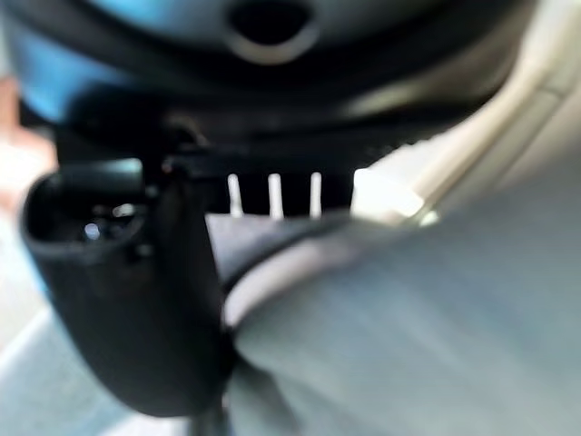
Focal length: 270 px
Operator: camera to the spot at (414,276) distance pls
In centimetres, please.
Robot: 8.6
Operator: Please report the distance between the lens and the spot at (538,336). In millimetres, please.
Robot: 75
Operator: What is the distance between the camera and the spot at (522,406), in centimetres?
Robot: 7.2
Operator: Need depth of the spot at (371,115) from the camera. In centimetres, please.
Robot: 5.4
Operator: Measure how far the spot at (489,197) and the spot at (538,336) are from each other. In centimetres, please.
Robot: 4.6
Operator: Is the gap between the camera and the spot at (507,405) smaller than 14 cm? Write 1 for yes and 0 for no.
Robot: 1
